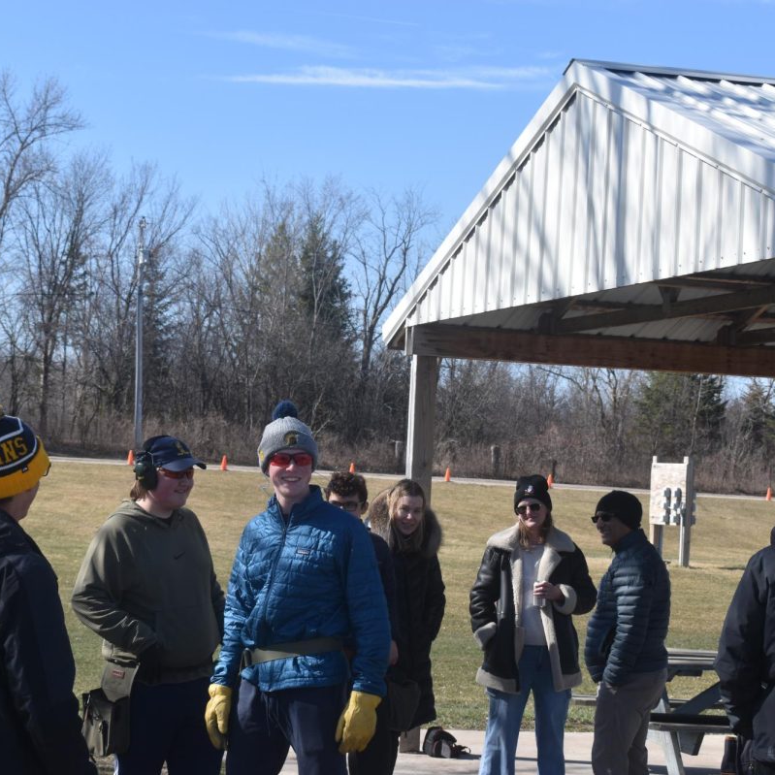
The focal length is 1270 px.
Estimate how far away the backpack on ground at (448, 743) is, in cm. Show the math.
Edges: (421, 746), (469, 750)
Real span ≈ 31.1 cm
Span in the image = √((469 − 421)² + (750 − 746)²) = 48 px
Depth = focal length × real span / span in the image = 1270 × 31.1 / 48 = 822.9 cm
